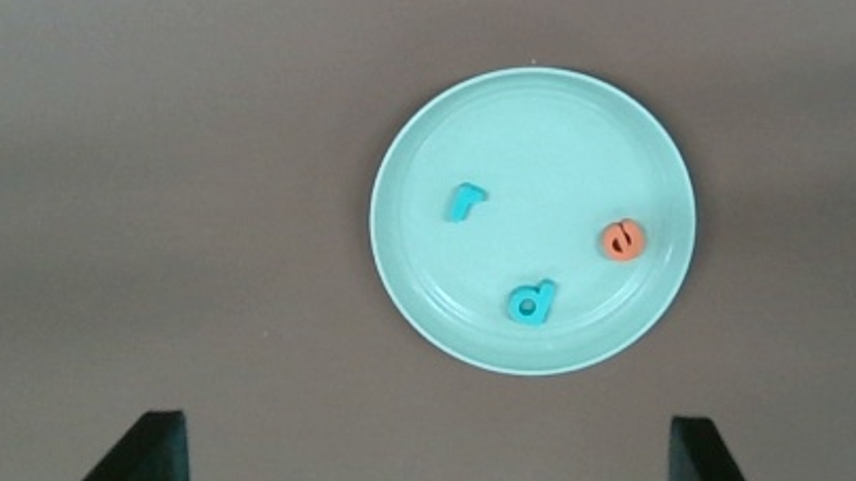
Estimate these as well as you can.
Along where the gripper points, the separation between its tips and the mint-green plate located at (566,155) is 13.8 inches.
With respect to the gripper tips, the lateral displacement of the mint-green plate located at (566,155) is 2.4 inches right.
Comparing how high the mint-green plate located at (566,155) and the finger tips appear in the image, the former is higher.
